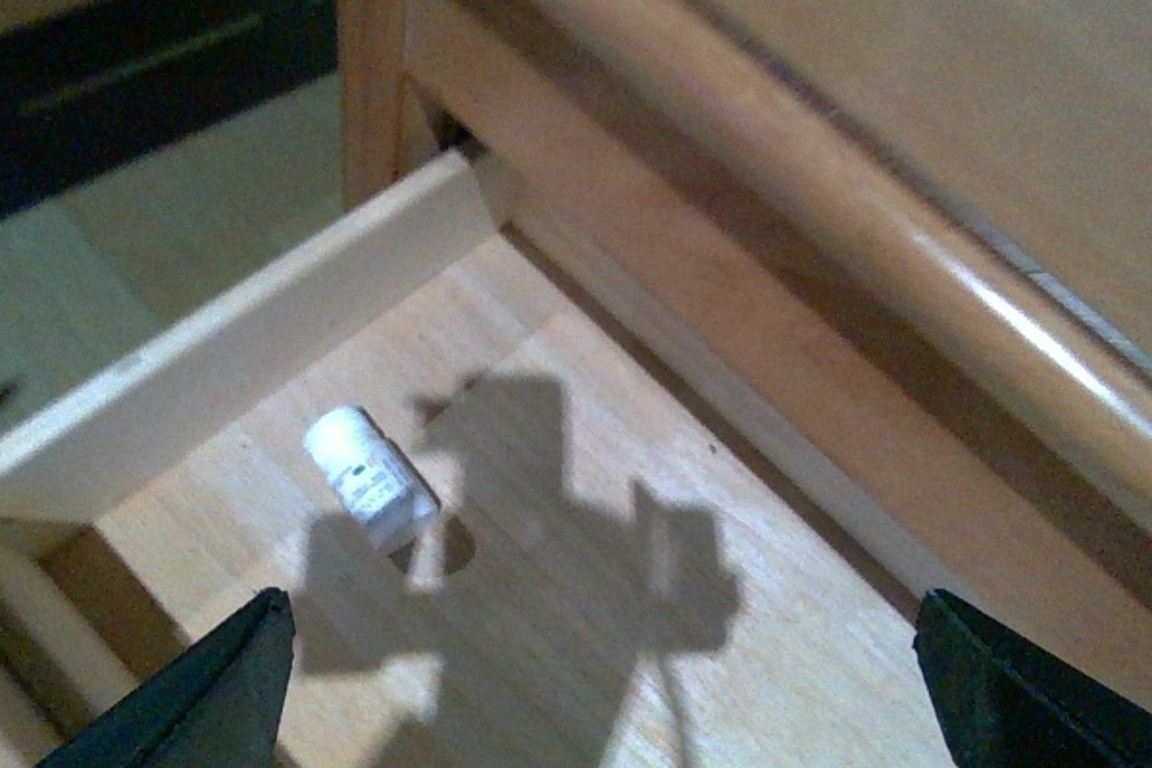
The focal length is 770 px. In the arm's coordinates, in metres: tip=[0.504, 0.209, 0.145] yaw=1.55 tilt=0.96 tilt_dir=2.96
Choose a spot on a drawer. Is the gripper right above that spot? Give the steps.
Drawer: pixel (633, 678)
Where the gripper would land: (432, 724)
Offset right in the image ≈ 0.075 m
Offset up in the image ≈ 0.019 m
Image right, in the arm's axes = (cos(yaw), sin(yaw)) = (cos(1.55), sin(1.55)) = (0.021, 1.000)
Image up, in the arm's axes = (-sin(yaw), cos(yaw)) = (-1.000, 0.021)
Move = offset right · image right + offset up · image up = 0.075 · (0.021, 1.000) + 0.019 · (-1.000, 0.021) = (-0.017, 0.075) m
Target = tip + move = (0.504, 0.209) + (-0.017, 0.075) = (0.487, 0.284) m
Length of the move = √((-0.017)² + 0.075²) = 0.077 m
Lined up (within 0.02 m)? 0.077 ≥ 0.02, so no
